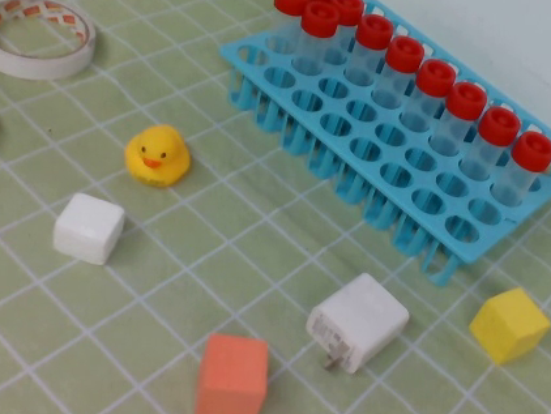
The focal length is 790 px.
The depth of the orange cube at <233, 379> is forty-five centimetres.
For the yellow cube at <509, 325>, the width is five centimetres.
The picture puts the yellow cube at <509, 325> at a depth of fifty-four centimetres.
